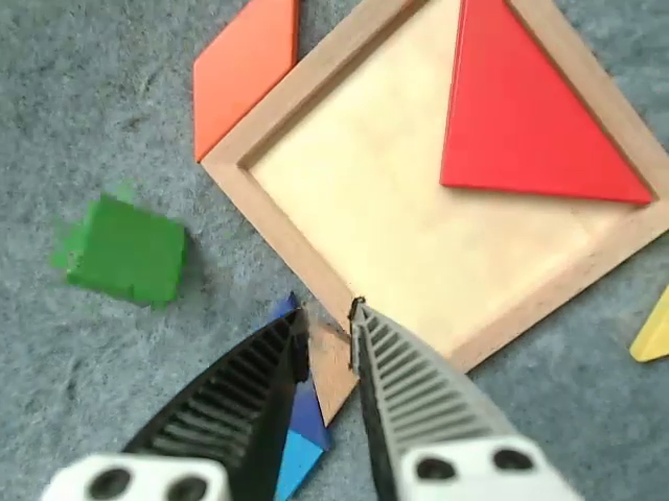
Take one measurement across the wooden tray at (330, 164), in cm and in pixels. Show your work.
Real span ≈ 12.3 cm
Opposite edges: (335, 30), (555, 308)
Span in the image = √((555 − 335)² + (308 − 30)²) = 355 px
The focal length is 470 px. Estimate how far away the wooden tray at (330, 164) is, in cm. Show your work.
Distance from the camera = focal length × real span / span in the image = 470 × 12.3 / 355 = 16.3 cm
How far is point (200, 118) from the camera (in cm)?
16.9
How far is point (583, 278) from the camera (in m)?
0.17
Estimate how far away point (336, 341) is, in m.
0.18
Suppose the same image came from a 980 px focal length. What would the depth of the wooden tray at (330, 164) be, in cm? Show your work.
Distance from the camera = focal length × real span / span in the image = 980 × 12.3 / 355 = 34.0 cm
